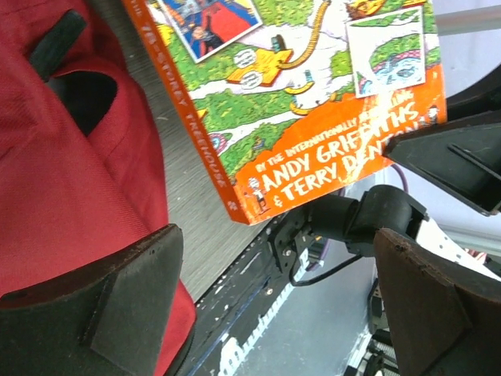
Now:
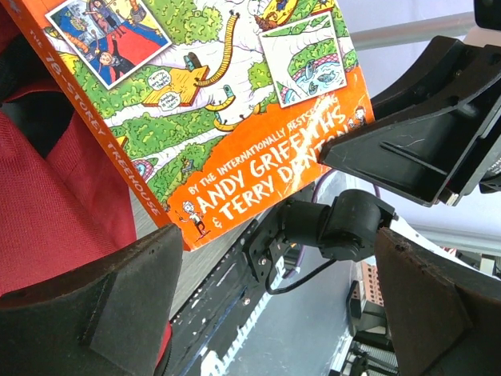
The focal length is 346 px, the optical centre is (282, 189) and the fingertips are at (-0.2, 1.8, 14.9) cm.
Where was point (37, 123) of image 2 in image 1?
[80, 102]
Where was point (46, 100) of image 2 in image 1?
[88, 80]
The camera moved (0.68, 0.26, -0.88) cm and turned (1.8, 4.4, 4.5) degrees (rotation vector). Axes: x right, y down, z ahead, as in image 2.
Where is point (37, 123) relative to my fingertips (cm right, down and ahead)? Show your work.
Same point in image 1: (80, 102)
Lens distortion: small
Without the rotation = (80, 102) rotated by (-1.8, -4.4, -4.5) degrees = (38, 127)
Parallax in y = 127 - 123 = 4 px, too small to triangulate
Depth: about 18.2 cm
Right of the camera = (x - centre x) * depth / focal length = (37 - 282) * 18.2 / 346 = -12.9 cm
Down from the camera = (y - centre y) * depth / focal length = (123 - 189) * 18.2 / 346 = -3.5 cm
From the fingertips = (right, down, depth) - fingertips = (-12.9, -3.5, 18.2) - (-0.2, 1.8, 14.9) = (-12.7, -5.3, 3.3) cm
Is that point where the fingertips would close? no
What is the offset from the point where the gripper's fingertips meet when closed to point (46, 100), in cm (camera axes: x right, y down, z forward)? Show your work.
Same point in image 1: (88, 80)
Lens distortion: small
Without the rotation = (88, 80) rotated by (-1.8, -4.4, -4.5) degrees = (45, 104)
Parallax in y = 104 - 100 = 4 px, too small to triangulate
Depth: about 18.1 cm
Right of the camera: about -12.5 cm
Down from the camera: about -4.7 cm
From the fingertips = (right, down, depth) - fingertips = (-12.5, -4.7, 18.1) - (-0.2, 1.8, 14.9) = (-12.3, -6.5, 3.2) cm
Is that point where the fingertips would close? no
